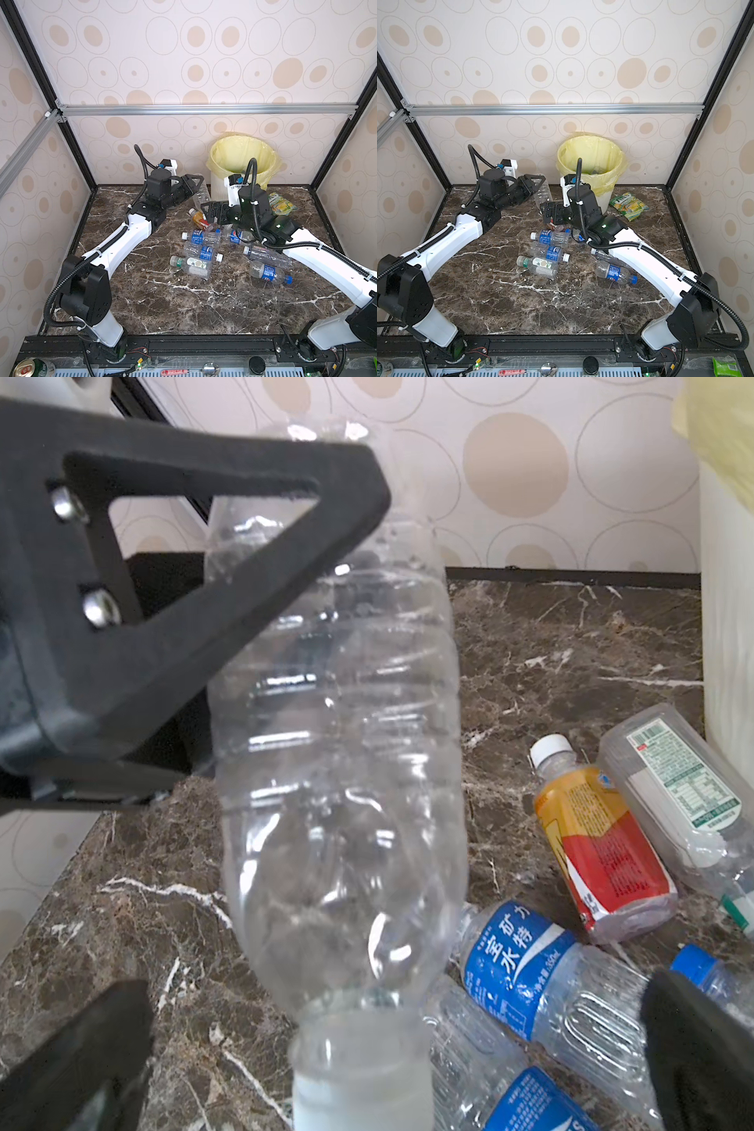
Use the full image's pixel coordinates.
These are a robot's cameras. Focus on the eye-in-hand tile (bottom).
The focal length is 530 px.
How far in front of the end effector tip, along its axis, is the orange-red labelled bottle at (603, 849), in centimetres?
about 18.8 centimetres
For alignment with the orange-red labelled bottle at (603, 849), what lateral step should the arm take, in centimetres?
13.0 centimetres right
